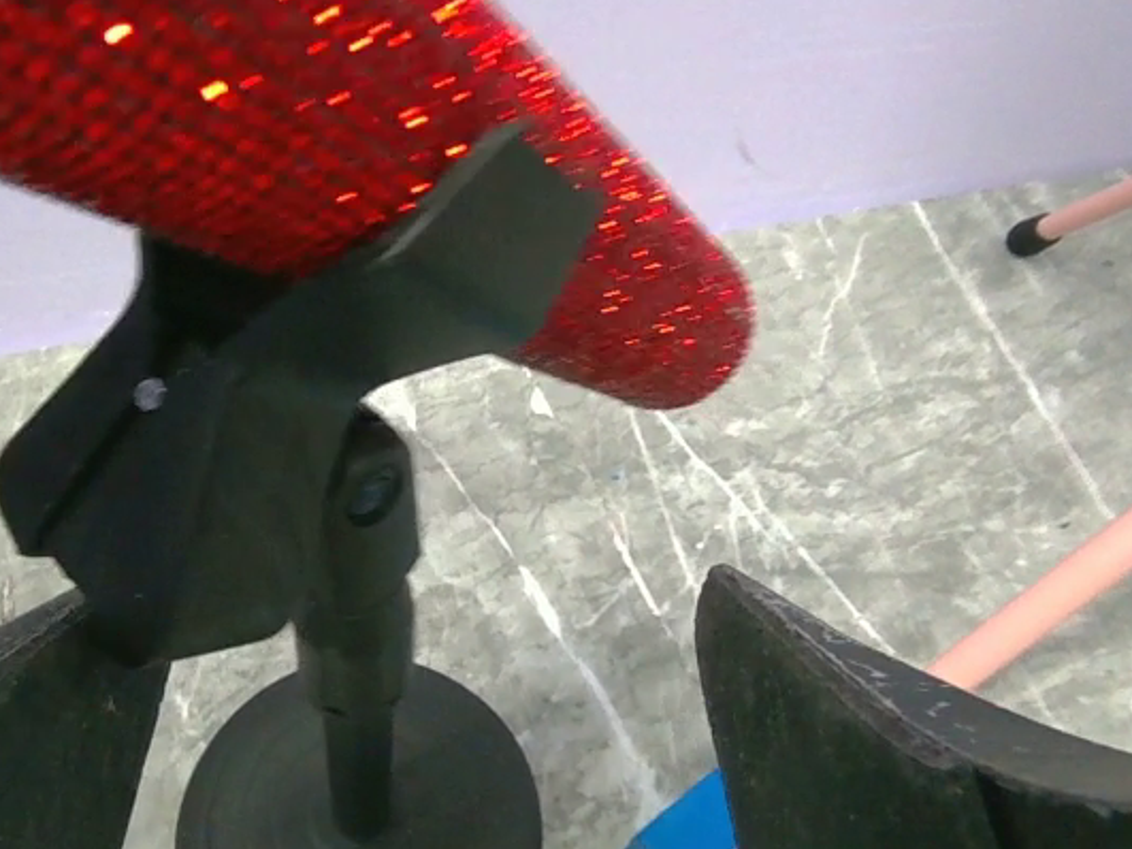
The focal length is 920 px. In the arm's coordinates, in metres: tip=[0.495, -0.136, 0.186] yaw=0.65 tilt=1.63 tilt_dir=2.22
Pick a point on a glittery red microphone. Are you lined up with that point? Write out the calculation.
Glittery red microphone: at (233, 97)
Spot straight below the gripper: (435, 578)
Error right in the image ≈ -0.021 m
Error up in the image ≈ -0.011 m (measured parallel to the ground, though from here the point appears above the landing spot)
Image right, in the arm's axes = (cos(yaw), sin(yaw)) = (cos(0.65), sin(0.65)) = (0.796, 0.605)
Image up, in the arm's axes = (-sin(yaw), cos(yaw)) = (-0.605, 0.796)
Move = error right × image right + error up × image up = -0.021 × (0.796, 0.605) + (-0.011) × (-0.605, 0.796) = (-0.010, -0.021) m
Goal = tip + move = (0.495, -0.136) + (-0.010, -0.021) = (0.485, -0.157) m
Distance to move = √((-0.010)² + (-0.021)²) = 0.023 m
Lined up (within 0.02 m)? 0.023 ≥ 0.02, so no
